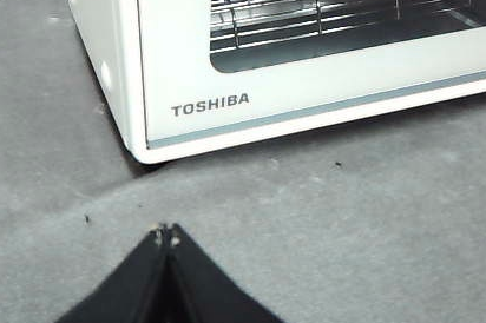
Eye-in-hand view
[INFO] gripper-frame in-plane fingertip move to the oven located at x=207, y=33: Right 0.017m, then up 0.029m.
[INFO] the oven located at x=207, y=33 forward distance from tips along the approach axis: 0.138m.
